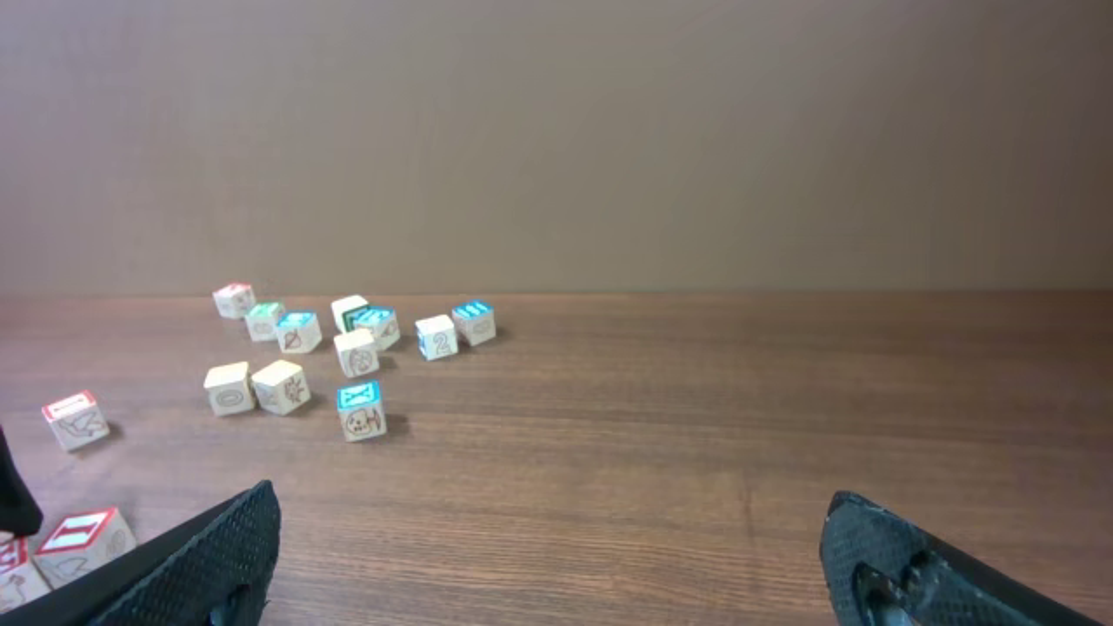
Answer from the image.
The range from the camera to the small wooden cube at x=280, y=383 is 45 centimeters.
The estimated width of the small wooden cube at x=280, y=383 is 4 centimeters.
